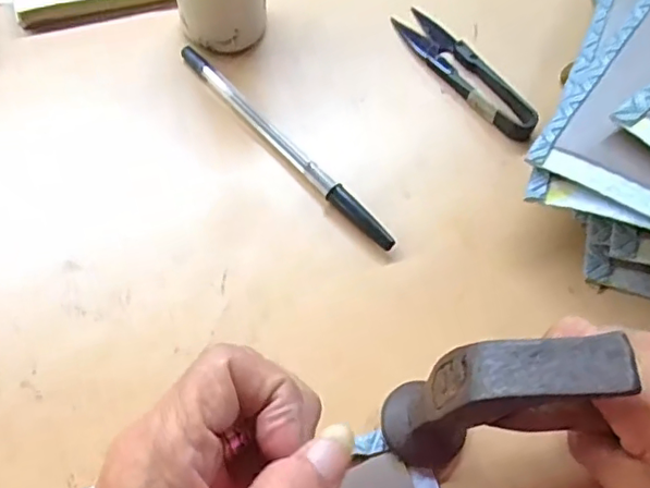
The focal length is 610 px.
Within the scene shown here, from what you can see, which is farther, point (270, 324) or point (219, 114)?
point (219, 114)

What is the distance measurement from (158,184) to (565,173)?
0.600 feet

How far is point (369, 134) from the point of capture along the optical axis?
0.32 metres

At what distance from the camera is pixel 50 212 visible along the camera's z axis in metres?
0.28

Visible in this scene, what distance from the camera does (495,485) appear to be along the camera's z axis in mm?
239

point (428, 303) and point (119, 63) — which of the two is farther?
point (119, 63)

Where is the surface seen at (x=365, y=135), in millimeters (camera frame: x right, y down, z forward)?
(20, -54, 314)

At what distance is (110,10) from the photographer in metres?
0.33

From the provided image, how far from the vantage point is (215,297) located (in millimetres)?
266

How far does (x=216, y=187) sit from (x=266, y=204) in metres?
0.03

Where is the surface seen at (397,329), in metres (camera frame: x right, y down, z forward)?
(0.031, 0.037, 0.265)

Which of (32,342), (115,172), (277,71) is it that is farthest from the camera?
(277,71)

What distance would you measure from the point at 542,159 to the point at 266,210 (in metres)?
0.12

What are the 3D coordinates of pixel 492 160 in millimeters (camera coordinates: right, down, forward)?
(81, -40, 306)

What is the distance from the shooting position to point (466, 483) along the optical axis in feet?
0.78

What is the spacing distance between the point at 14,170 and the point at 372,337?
0.607 ft

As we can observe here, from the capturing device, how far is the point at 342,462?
16.2 cm

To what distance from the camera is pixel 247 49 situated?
0.33 meters

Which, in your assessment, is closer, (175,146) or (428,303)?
(428,303)

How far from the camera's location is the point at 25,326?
25.3 centimetres

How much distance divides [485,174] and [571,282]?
6.4 cm

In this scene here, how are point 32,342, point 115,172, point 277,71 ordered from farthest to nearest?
1. point 277,71
2. point 115,172
3. point 32,342

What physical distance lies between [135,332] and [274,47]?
0.17 meters
